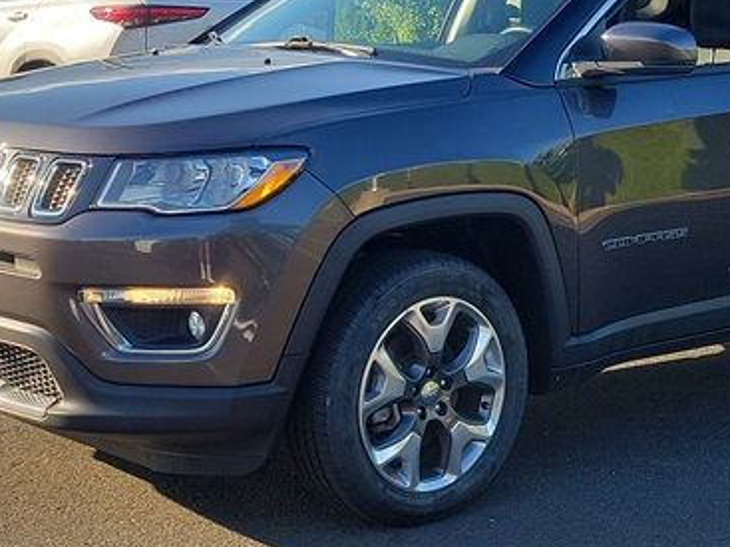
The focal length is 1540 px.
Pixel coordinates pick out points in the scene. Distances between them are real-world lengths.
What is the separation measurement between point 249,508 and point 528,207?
4.06 feet

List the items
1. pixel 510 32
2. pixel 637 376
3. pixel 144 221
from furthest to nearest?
pixel 637 376 → pixel 510 32 → pixel 144 221

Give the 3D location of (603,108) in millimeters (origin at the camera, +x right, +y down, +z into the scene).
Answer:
(752, -520, 4795)

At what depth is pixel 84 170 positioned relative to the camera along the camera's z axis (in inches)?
161

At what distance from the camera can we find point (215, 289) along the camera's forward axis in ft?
13.3

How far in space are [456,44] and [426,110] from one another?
23.6 inches

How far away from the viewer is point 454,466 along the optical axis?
15.1ft

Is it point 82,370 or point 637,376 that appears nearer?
point 82,370

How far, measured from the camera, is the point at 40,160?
4183mm

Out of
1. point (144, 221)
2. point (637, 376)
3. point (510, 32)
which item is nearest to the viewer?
point (144, 221)

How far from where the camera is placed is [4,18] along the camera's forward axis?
11733mm

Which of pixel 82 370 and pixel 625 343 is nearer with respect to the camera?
pixel 82 370

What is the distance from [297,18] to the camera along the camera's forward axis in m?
5.67

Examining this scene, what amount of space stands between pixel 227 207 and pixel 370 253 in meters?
0.58

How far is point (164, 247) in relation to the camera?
401cm

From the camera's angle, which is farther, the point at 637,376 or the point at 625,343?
the point at 637,376

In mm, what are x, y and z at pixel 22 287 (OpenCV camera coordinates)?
(-906, 36, 4139)

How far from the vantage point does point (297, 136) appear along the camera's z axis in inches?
164

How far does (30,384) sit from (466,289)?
126cm

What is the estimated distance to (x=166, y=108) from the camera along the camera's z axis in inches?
167

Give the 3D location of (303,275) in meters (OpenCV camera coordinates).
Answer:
(-0.16, 0.00, 4.15)

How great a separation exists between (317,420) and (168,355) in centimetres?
47

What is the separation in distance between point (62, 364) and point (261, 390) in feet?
1.72
